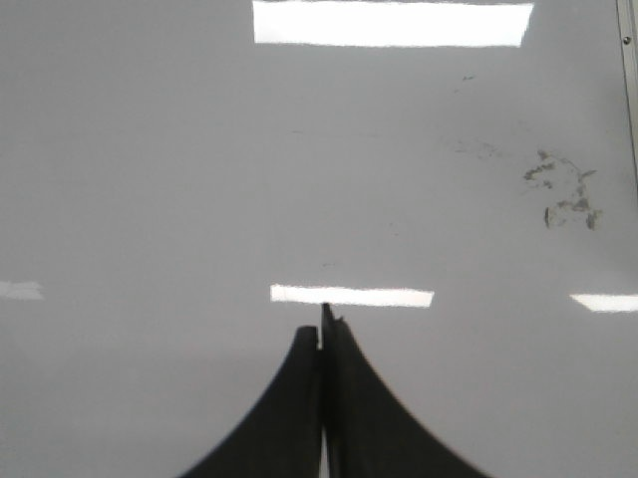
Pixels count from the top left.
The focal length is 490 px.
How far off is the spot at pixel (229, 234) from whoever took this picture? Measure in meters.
0.348 m

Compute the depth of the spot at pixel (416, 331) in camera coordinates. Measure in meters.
0.336 m

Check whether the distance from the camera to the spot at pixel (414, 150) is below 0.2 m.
no

